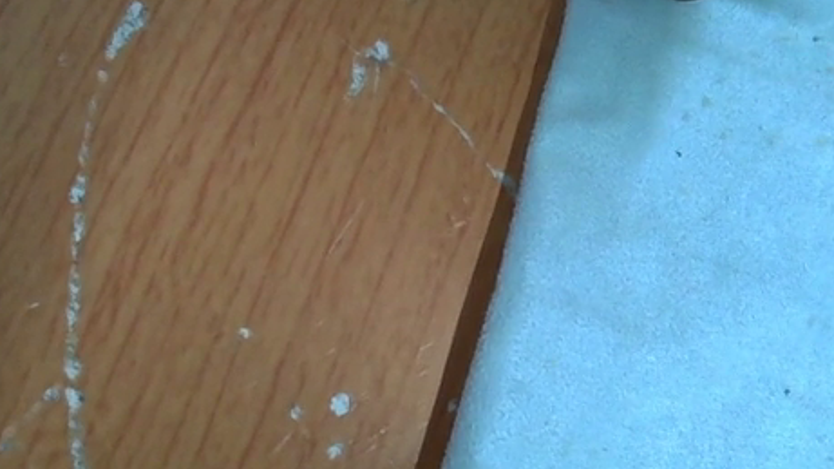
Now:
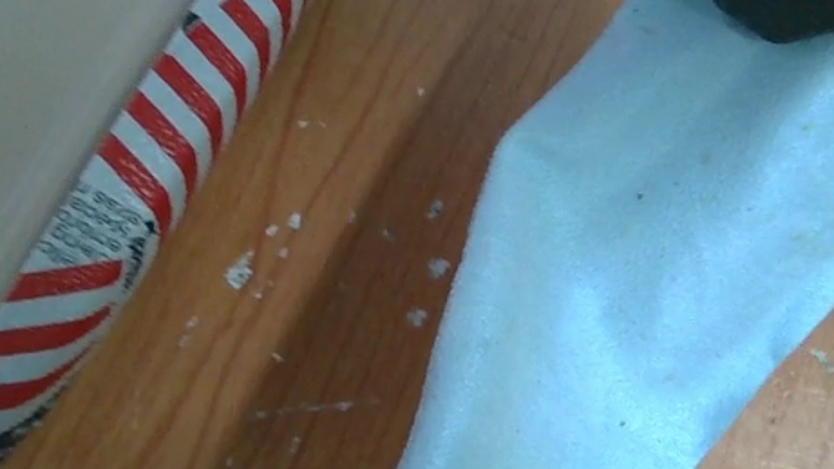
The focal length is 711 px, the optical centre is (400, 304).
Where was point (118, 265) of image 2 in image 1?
out of view
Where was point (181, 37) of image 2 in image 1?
out of view
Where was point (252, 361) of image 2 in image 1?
out of view
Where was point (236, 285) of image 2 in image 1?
out of view
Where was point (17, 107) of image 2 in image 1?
out of view
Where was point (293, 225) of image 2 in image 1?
out of view
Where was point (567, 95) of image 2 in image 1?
moved
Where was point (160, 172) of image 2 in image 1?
out of view
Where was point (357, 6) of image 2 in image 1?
out of view
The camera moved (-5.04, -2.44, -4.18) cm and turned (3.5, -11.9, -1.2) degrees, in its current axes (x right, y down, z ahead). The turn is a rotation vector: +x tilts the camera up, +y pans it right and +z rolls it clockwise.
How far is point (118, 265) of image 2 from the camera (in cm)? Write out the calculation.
Same point in image 1: out of view, so can't triangulate
Estimated depth: about 10.8 cm
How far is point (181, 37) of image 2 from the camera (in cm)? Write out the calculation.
Same point in image 1: out of view, so can't triangulate
Estimated depth: about 11.2 cm
